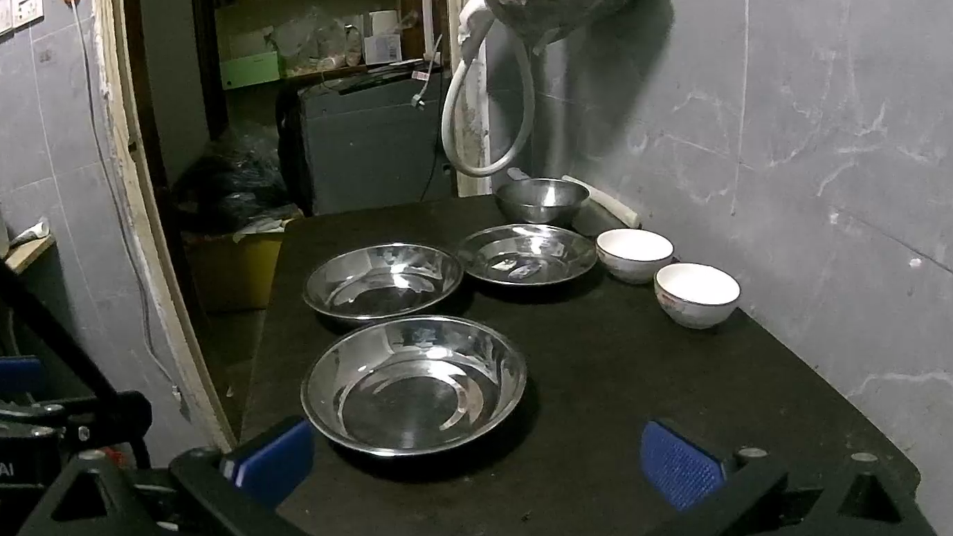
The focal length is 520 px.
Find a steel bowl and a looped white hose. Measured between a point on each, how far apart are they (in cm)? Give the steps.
Steel bowl: pixel (403, 386), depth ~ 41.5 cm
Looped white hose: pixel (527, 103), depth ~ 93.7 cm
Difference in the image plane ~ 47.2 cm
Depth difference = 93.7 - 41.5 = 52.2 cm
Distance = sqrt(difference in the image plane**2 + depth difference**2) = sqrt(47.2**2 + 52.2**2) = 70.4 cm
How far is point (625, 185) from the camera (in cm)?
72.4
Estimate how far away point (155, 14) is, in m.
1.549
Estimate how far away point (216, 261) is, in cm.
184.0
